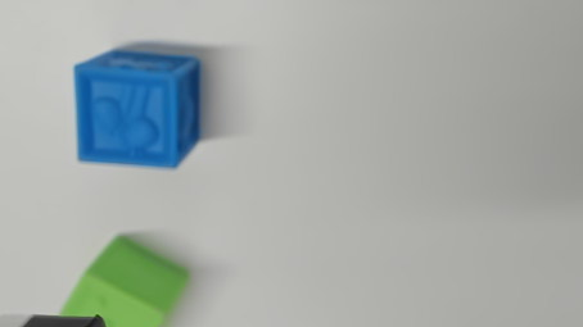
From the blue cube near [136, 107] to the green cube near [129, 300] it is 11.8 centimeters.
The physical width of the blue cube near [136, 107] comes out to 6.9 centimeters.
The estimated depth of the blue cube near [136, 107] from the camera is 35.6 centimeters.
